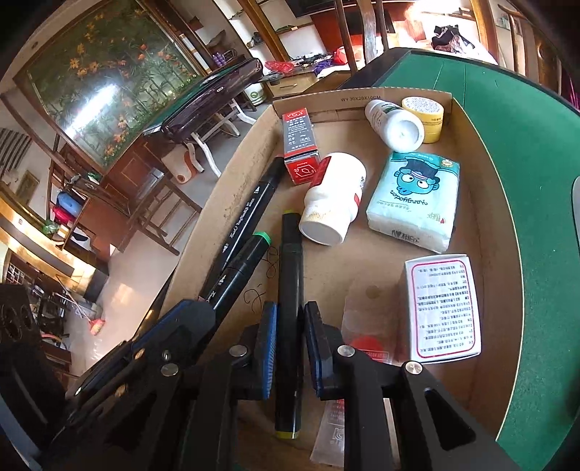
Input: Set the gripper width for the white bottle: how wide is it?
Output: Around 32 mm
Input: How distant is the white medicine box at (x=440, y=308) from the white bottle at (x=334, y=195)?
Output: Around 81 mm
Input: What's the spatial distance between the yellow-capped marker at (x=290, y=290) and the tissue pack at (x=413, y=202)?
Output: Around 88 mm
